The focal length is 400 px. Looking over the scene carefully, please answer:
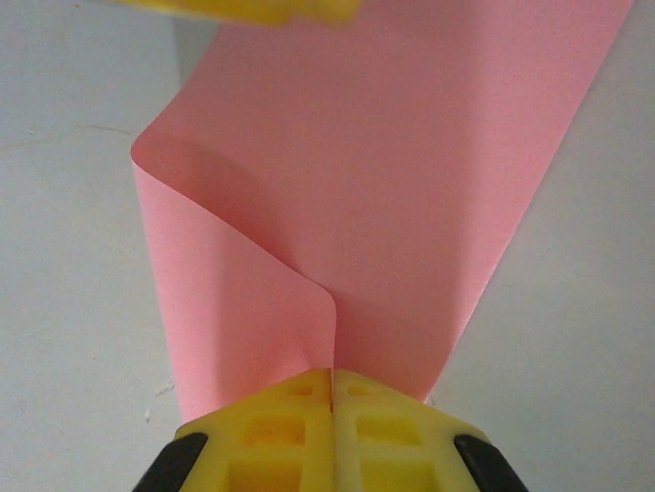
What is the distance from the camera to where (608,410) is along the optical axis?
3.19 inches

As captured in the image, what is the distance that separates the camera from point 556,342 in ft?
0.279

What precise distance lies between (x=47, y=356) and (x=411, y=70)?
0.132 meters

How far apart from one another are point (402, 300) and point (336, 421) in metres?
0.035

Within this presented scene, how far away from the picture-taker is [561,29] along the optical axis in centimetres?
9.3

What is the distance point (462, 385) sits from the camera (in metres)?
0.089

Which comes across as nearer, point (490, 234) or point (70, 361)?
point (490, 234)

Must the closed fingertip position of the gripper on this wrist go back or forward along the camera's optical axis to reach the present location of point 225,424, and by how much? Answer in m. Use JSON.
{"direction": "back", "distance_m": 0.027}

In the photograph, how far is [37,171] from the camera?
0.130 meters

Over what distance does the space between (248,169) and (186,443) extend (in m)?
0.070

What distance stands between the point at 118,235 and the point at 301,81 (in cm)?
6.9

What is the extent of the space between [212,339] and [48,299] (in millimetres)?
59

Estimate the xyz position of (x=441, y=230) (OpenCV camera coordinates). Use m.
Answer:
(0.027, -0.004, 0.094)

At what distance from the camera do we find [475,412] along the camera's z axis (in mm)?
87

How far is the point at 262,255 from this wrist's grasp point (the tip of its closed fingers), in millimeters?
37

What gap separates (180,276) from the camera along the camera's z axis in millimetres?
109

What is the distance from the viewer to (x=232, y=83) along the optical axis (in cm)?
11.4

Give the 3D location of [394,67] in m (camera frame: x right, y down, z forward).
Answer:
(0.018, -0.046, 0.102)

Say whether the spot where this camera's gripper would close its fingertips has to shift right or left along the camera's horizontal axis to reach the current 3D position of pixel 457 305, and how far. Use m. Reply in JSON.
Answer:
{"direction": "right", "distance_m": 0.029}

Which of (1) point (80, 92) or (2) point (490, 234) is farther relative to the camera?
(1) point (80, 92)

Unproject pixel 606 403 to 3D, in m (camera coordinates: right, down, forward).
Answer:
(0.057, 0.032, 0.081)

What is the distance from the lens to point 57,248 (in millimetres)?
124

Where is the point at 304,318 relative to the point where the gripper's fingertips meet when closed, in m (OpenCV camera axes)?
(-0.006, -0.016, 0.004)

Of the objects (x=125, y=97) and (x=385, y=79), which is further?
(x=125, y=97)

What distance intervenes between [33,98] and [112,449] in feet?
0.380
